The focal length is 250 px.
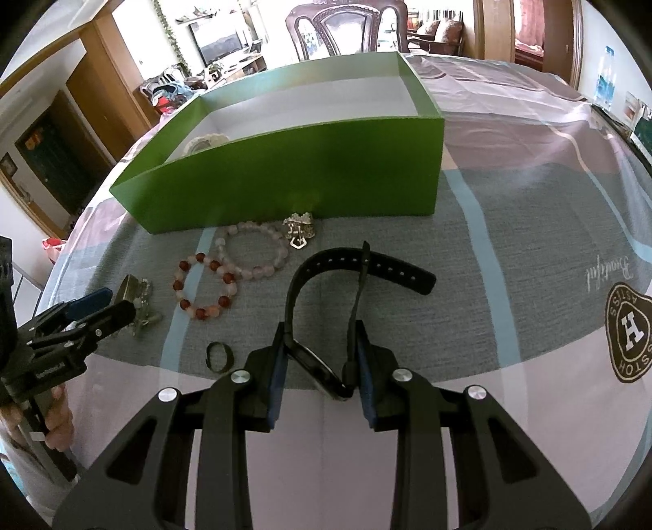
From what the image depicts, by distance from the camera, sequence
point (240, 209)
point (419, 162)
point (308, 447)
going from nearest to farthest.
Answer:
point (308, 447) < point (419, 162) < point (240, 209)

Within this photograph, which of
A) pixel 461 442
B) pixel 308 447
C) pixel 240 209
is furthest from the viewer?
pixel 240 209

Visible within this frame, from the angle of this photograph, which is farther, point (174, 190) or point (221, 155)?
point (174, 190)

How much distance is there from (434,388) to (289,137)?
0.425 ft

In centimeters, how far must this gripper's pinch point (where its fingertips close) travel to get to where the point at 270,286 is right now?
4.9

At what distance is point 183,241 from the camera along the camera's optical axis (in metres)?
0.201

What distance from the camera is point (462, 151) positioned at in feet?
0.617

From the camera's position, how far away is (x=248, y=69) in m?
3.138

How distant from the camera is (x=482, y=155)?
0.594 ft

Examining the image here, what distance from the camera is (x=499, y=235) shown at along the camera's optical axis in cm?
13.7

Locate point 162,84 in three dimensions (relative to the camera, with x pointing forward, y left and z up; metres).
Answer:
(2.048, 2.012, 2.286)

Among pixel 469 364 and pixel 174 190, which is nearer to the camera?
pixel 469 364

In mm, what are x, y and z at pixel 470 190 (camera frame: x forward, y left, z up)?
(162, -113, 58)

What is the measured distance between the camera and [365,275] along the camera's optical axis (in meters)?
0.125

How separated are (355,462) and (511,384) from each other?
0.089m

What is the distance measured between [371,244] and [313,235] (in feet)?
0.128

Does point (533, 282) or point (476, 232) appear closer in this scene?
point (533, 282)

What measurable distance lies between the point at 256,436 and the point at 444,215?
0.585 feet

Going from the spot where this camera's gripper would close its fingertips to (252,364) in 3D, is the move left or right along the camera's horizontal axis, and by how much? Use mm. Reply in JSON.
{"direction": "left", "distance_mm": 27}

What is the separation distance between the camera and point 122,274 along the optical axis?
20.1 cm

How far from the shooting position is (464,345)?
11.1 cm

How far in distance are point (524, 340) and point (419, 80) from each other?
0.176m

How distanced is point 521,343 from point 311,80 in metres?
0.328

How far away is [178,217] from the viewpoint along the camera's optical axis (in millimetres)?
191

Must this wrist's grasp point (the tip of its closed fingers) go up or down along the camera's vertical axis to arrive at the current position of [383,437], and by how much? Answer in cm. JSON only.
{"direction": "down", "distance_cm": 4.5}

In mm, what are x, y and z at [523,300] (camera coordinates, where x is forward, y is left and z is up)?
(112, -119, -20)

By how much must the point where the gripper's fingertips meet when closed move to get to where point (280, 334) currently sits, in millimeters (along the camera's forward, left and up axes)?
(-26, 19, 7)
